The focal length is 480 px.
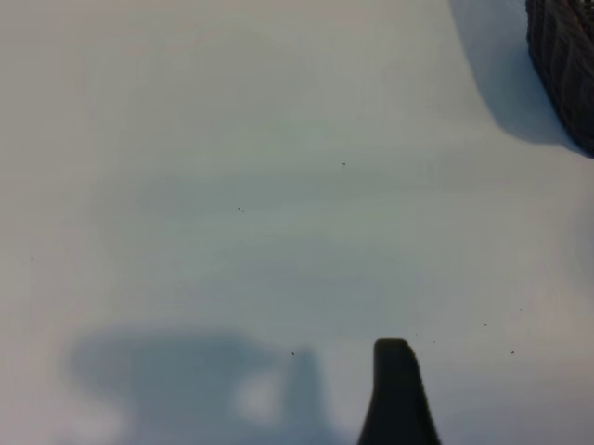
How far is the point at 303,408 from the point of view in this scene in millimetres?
259

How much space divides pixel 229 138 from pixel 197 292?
117mm

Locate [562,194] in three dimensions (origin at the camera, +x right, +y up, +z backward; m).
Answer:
(0.173, 0.011, -0.321)

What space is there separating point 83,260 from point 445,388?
0.23 meters

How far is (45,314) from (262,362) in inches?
5.25

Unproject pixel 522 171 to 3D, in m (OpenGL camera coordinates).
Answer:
(0.150, 0.027, -0.330)

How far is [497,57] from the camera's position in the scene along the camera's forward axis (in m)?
0.38

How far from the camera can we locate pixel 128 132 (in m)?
0.35

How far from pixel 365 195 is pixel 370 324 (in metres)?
0.09

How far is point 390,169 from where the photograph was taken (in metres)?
0.33

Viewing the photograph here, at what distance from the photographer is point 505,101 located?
361mm

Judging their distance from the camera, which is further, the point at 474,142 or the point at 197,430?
the point at 474,142

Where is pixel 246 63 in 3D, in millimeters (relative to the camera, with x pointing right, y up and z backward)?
(-45, 118, -385)

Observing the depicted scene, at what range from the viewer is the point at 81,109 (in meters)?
0.36

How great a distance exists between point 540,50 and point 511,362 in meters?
0.23

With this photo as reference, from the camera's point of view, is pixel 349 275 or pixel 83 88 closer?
pixel 349 275

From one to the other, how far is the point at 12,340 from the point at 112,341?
0.06m

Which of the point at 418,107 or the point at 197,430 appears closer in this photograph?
the point at 197,430

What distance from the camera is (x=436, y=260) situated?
0.981ft

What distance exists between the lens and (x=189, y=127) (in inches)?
13.96

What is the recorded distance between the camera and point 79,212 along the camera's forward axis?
1.052 ft
